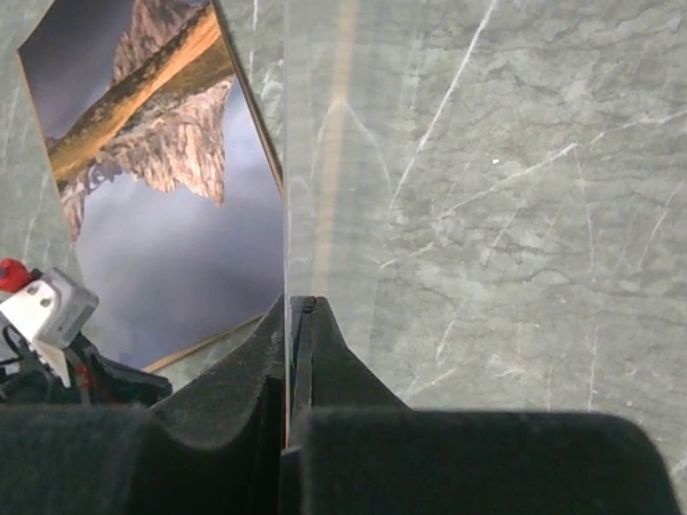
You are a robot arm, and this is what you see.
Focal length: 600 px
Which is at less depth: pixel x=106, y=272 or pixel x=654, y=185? Pixel x=654, y=185.
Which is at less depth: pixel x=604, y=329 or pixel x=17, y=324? Pixel x=604, y=329.
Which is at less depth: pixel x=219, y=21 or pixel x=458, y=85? Pixel x=458, y=85.
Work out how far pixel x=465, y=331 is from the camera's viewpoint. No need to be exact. ~38cm.
